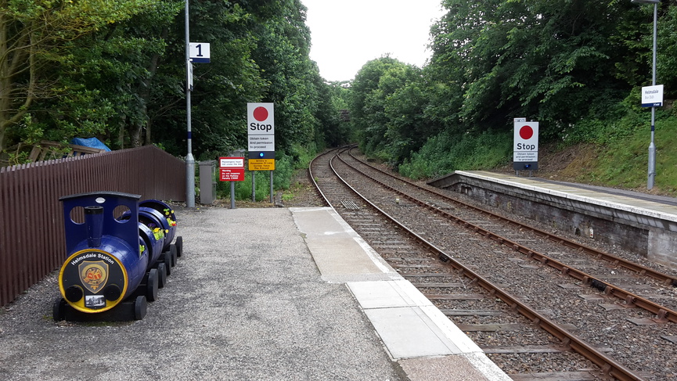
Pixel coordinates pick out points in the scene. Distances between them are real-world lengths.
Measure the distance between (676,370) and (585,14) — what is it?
65.7ft

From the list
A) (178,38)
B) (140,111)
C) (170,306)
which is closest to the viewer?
(170,306)

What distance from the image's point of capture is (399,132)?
3450 centimetres

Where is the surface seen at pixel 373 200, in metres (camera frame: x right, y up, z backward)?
(1.34, -0.39, -18.80)

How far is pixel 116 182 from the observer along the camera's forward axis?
1073 cm

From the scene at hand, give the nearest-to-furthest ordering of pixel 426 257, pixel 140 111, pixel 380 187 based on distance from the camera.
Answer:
pixel 426 257 → pixel 140 111 → pixel 380 187

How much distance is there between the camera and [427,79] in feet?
112

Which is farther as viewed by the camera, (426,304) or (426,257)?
(426,257)

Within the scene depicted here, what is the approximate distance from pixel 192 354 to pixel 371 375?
68.1 inches

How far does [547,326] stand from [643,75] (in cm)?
1815

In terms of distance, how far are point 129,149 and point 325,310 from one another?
806 cm

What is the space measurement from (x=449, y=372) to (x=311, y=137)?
5859 centimetres

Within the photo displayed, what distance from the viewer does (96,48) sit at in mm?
10289

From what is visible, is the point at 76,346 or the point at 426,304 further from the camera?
the point at 426,304

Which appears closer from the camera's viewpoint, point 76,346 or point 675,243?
point 76,346

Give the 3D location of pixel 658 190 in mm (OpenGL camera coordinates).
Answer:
(9761, 0, -15078)

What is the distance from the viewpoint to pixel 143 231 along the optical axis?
6.20 meters

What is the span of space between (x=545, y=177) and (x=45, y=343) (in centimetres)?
1935

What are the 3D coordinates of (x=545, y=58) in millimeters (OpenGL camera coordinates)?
(9383, 6006, -22453)

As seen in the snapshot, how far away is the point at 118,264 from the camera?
5.20 metres

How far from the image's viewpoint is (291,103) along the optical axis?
2891 centimetres

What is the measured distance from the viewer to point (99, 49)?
10.3 meters

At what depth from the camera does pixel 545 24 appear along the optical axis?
22.4m
